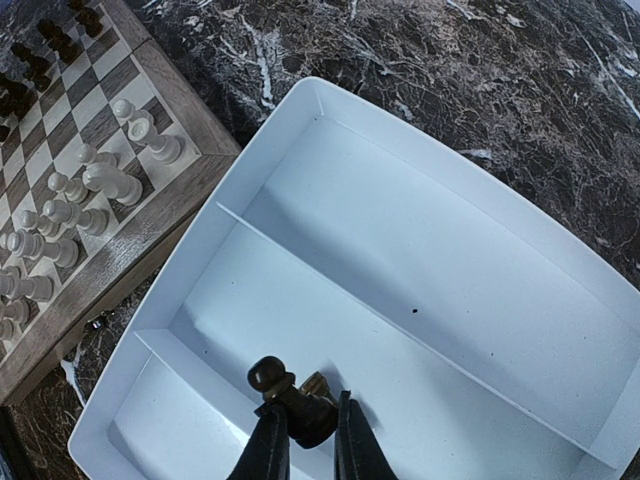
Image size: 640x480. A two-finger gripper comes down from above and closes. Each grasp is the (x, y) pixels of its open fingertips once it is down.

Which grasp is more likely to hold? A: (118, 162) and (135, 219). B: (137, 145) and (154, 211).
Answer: A

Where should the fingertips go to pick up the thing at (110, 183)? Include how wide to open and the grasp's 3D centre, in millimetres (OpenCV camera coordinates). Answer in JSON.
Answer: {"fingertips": [[117, 159], [132, 224]], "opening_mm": 44, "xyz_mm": [-104, -28, 170]}

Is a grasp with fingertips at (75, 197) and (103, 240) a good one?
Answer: Yes

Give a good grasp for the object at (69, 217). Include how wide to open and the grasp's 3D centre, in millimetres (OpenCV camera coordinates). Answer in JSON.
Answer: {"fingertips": [[82, 191], [92, 253]], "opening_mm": 41, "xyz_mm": [-129, -11, 169]}

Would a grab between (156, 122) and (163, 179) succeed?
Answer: Yes

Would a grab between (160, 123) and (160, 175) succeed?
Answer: Yes

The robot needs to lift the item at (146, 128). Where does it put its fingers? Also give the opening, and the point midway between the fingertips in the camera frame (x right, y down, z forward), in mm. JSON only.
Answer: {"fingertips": [[160, 121], [164, 177]], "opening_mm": 37, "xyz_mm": [-82, -51, 173]}

